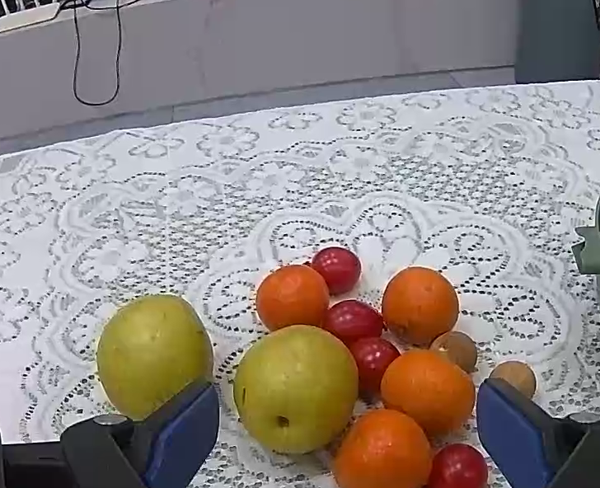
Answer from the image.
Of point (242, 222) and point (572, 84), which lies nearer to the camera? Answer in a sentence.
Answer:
Of point (242, 222) and point (572, 84), the shallower in depth is point (242, 222).
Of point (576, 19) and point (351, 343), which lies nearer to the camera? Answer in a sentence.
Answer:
Of point (576, 19) and point (351, 343), the shallower in depth is point (351, 343).
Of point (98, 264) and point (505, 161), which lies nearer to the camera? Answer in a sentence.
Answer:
Of point (98, 264) and point (505, 161), the shallower in depth is point (98, 264).
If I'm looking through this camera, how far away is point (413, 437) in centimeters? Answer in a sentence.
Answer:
Seen from the camera, point (413, 437) lies at a depth of 26.4 centimeters.
